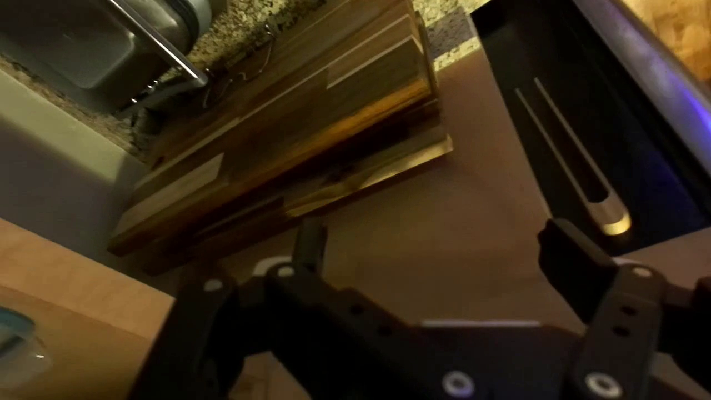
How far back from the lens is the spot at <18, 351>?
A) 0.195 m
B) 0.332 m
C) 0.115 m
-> B)
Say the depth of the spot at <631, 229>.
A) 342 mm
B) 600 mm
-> A)
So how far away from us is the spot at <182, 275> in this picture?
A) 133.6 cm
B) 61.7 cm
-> B)
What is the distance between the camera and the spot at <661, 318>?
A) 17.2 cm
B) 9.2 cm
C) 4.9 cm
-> B)
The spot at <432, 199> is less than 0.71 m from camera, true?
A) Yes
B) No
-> A)
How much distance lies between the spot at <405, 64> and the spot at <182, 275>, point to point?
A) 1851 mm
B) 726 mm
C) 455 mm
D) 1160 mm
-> C)
